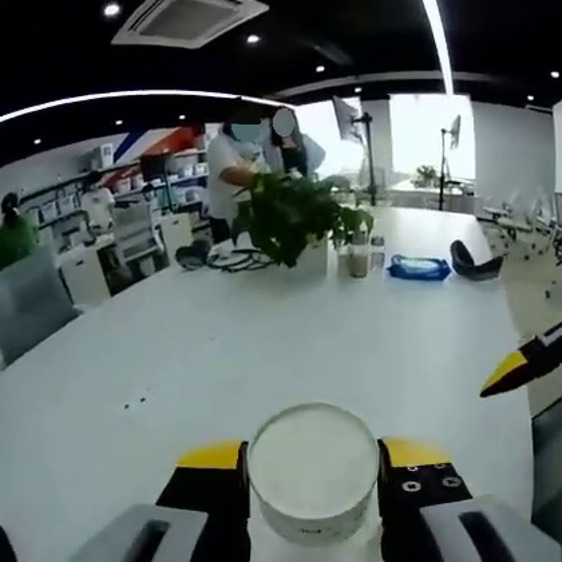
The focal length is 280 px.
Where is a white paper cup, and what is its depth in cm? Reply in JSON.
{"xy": [312, 456], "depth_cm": 9.5}
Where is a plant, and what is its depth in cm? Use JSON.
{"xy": [292, 214], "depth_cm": 66.6}
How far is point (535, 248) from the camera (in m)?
3.189
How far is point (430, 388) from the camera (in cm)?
39.9
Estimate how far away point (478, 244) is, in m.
1.014
